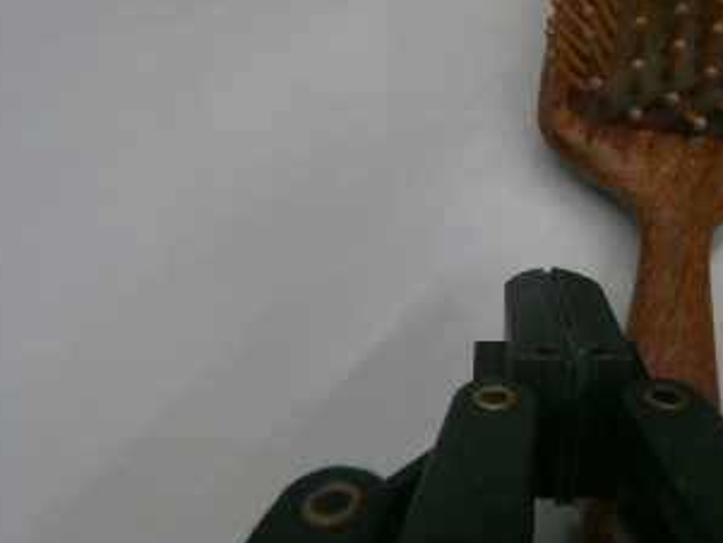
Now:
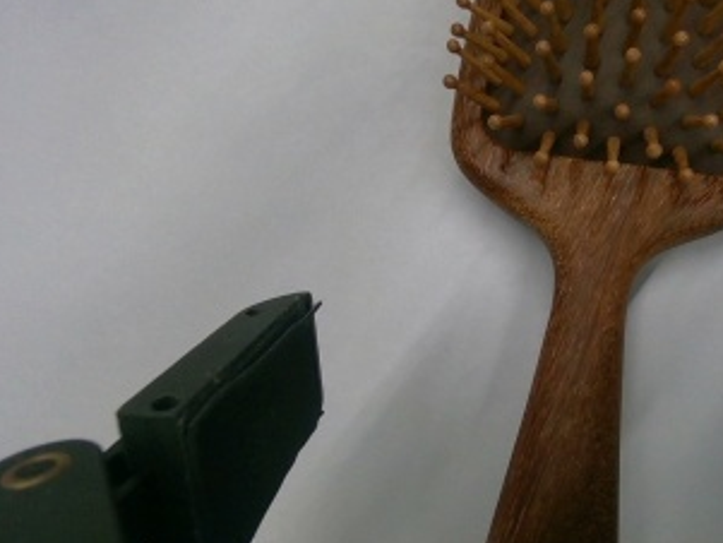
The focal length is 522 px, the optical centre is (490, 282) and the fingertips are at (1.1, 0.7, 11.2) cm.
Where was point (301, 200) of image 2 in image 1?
[387, 174]
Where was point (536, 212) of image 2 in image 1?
[622, 174]
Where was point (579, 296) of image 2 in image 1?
[668, 241]
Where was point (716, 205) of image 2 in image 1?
out of view
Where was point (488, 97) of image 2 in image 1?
[577, 77]
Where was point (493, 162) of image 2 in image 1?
[580, 132]
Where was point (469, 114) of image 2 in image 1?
[557, 95]
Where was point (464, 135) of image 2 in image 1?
[553, 111]
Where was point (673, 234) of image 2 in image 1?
out of view
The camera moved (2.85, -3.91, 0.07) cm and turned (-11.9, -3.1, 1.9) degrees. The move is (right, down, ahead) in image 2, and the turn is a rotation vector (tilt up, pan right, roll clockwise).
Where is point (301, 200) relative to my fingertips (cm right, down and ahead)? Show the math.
Match in image 1: (387, 174)
Lens distortion: small
Corrected for the turn = (387, 174) rotated by (11.9, 3.1, -1.9) degrees = (405, 59)
Disparity in y = 59 - 200 = -141 px
Pixels from centre = 59 - 282 = -223 px
Depth = (focal length * move down - pixels from centre * move ahead) / disparity = (522 * (-3.91) - (-223) * 0.07) / (-141) = (-2041.02 - (-15.61)) / (-141) = -2025.41 / (-141) = 14.4 cm
Right of the camera = (x - centre x) * depth / focal length = (301 - 490) * 14.4 / 522 = -5.2 cm
Down from the camera = (y - centre y) * depth / focal length = (200 - 282) * 14.4 / 522 = -2.3 cm
Offset = (right, down, depth) - fingertips = (-5.2, -2.3, 14.4) - (1.1, 0.7, 11.2) = (-6.3, -3.0, 3.2) cm
Would closing now pinch that exact spot? no
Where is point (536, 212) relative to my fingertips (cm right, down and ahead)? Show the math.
Match in image 1: (622, 174)
Lens distortion: small
Corrected for the turn = (622, 174) rotated by (11.9, 3.1, -1.9) degrees = (657, 46)
Disparity in y = 46 - 212 = -166 px
Pixels from centre = 46 - 282 = -236 px
Depth = (focal length * move down - pixels from centre * move ahead) / disparity = (522 * (-3.91) - (-236) * 0.07) / (-166) = (-2041.02 - (-16.52)) / (-166) = -2024.5 / (-166) = 12.2 cm
Right of the camera = (x - centre x) * depth / focal length = (536 - 490) * 12.2 / 522 = 1.1 cm
Down from the camera = (y - centre y) * depth / focal length = (212 - 282) * 12.2 / 522 = -1.6 cm
Offset = (right, down, depth) - fingertips = (1.1, -1.6, 12.2) - (1.1, 0.7, 11.2) = (0.0, -2.3, 1.0) cm
Would closing now pinch that exact spot? no
